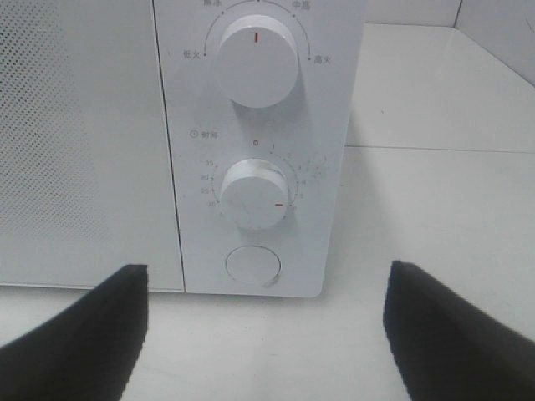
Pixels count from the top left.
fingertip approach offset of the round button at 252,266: 0.13 m
